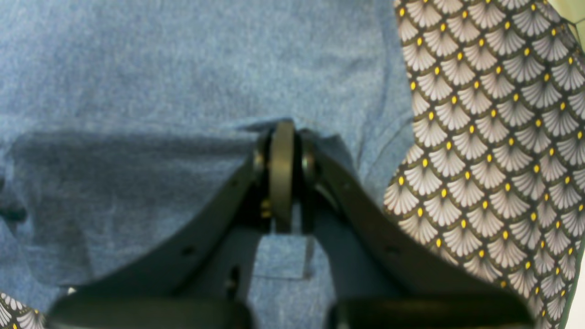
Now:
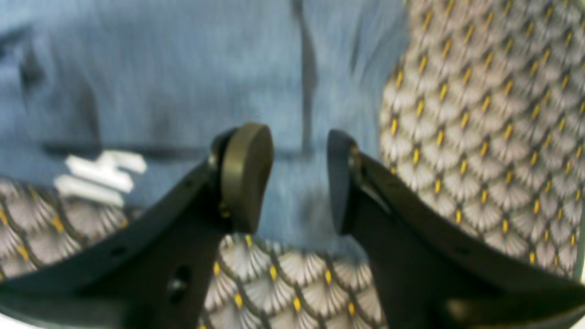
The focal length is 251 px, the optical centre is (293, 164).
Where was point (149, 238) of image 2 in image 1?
on the gripper
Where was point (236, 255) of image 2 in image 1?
out of view
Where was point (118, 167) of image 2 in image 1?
hidden
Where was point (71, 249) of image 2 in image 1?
out of view
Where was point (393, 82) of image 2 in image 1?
[396, 182]
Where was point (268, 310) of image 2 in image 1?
out of view
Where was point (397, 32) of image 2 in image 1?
[402, 128]
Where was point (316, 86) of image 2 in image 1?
hidden
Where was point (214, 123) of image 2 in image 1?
hidden
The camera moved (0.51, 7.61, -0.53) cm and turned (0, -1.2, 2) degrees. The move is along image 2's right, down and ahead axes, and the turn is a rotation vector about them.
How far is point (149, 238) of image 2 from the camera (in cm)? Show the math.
Same point in image 1: it moves with the camera, so can't triangulate
Depth ≈ 5.9 cm
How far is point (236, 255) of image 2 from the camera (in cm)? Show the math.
Same point in image 1: out of view, so can't triangulate
Depth ≈ 16.2 cm
